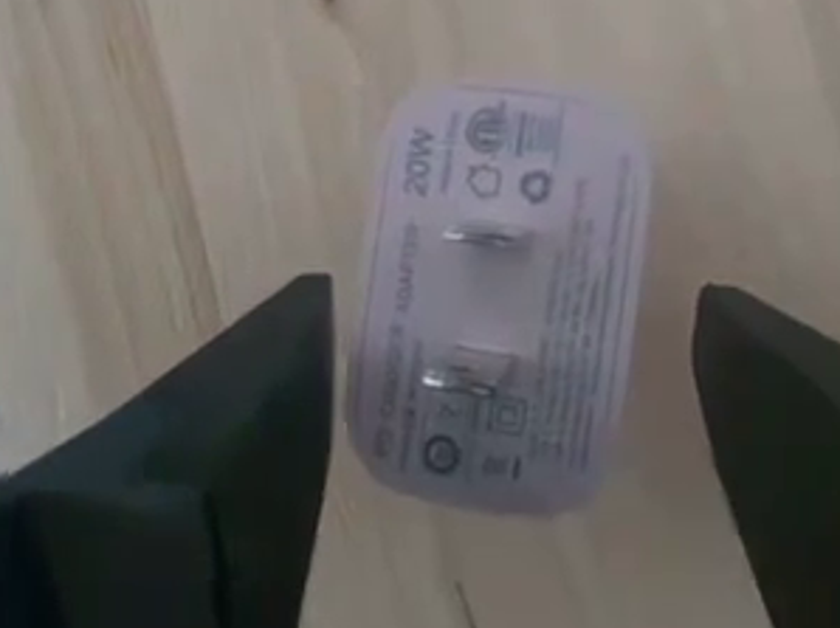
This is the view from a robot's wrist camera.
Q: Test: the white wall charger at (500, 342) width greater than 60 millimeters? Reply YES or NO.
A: NO
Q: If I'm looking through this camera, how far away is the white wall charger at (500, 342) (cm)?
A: 8.5 centimeters
